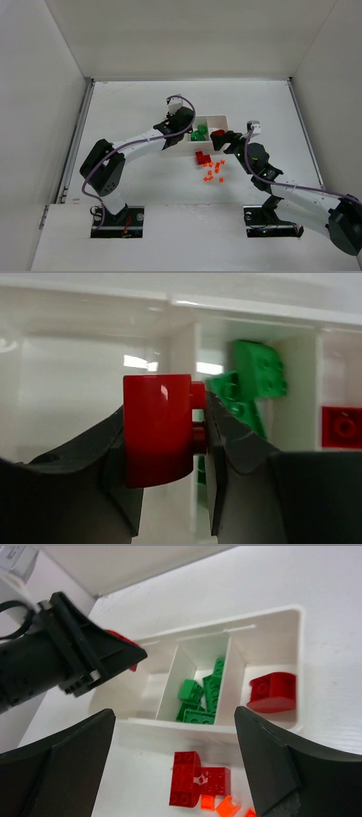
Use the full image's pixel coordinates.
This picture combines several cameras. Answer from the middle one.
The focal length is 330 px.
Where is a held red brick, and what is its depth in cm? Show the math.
Location: (150, 445)
Endpoints: (164, 375), (165, 483)
Size in pixels = √((165 - 164)² + (483 - 375)²) = 108 px
Physical size ≈ 3.3 cm
Distance from the camera = focal length · physical size / size in pixels = 330 · 3.3 / 108 = 10.1 cm
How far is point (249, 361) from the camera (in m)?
0.246
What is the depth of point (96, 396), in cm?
24.4
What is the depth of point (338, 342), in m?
0.250
